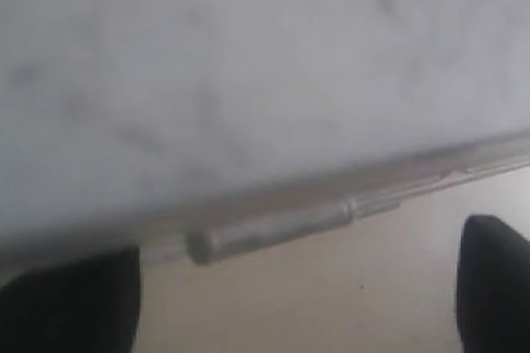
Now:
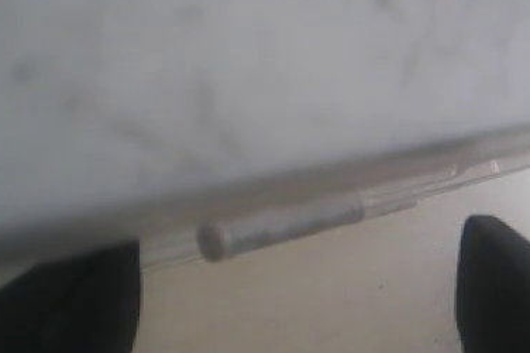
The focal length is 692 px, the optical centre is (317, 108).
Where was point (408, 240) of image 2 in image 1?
[392, 241]
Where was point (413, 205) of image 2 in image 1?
[397, 206]
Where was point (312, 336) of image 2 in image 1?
[297, 336]
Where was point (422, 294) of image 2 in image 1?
[405, 294]
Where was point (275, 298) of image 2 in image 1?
[261, 299]
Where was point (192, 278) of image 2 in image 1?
[178, 279]
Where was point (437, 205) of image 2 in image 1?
[421, 206]
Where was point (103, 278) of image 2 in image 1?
on the gripper
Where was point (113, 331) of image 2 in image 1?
on the gripper
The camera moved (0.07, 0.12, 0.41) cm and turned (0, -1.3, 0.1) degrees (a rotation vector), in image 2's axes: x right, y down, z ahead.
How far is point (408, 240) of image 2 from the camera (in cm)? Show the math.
Same point in image 1: (392, 241)
Lens distortion: small
With the camera's turn undone = (392, 241) rotated by (0, 1.3, -0.1) degrees = (408, 241)
Parallax in y = 241 − 240 = 1 px, too small to triangulate
Estimated depth ≈ 37.1 cm
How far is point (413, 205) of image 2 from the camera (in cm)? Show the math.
Same point in image 1: (397, 206)
Lens distortion: small
With the camera's turn undone = (397, 206) rotated by (0, 1.3, -0.1) degrees = (413, 206)
Parallax in y = 206 − 205 = 1 px, too small to triangulate
Estimated depth ≈ 37.9 cm
